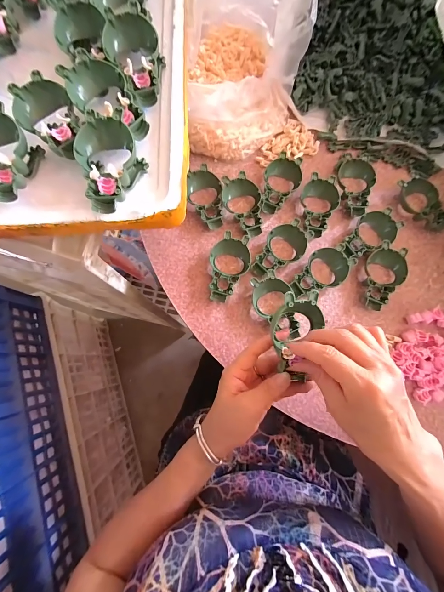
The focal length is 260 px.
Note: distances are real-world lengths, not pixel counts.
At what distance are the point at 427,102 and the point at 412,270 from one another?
310 mm

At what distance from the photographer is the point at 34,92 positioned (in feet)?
0.931

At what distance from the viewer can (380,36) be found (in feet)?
1.463

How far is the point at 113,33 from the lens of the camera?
0.293m

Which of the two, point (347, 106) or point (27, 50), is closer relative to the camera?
point (27, 50)

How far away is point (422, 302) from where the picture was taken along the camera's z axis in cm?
41.1

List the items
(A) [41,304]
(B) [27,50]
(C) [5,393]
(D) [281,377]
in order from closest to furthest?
(D) [281,377] → (B) [27,50] → (C) [5,393] → (A) [41,304]

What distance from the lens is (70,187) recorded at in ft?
0.979

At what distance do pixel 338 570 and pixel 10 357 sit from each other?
642 mm

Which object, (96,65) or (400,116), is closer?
(96,65)

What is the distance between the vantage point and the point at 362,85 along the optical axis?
45.8 centimetres

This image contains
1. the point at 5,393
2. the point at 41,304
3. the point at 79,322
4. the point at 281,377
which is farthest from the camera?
the point at 79,322

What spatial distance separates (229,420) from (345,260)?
0.279m

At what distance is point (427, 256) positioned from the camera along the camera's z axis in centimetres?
42.3

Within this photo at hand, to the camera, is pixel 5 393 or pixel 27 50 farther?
pixel 5 393

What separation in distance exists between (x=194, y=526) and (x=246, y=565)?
0.214 feet

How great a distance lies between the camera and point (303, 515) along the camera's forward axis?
261mm

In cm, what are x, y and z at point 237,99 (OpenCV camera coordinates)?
(2.5, -31.4, 41.5)

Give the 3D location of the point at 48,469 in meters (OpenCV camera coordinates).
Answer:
(-0.378, 0.377, 0.565)

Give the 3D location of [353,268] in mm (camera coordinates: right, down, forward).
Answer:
(208, -43, 410)

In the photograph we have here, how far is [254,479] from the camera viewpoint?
328mm

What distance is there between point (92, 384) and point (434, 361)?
902 mm

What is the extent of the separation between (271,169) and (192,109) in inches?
5.91
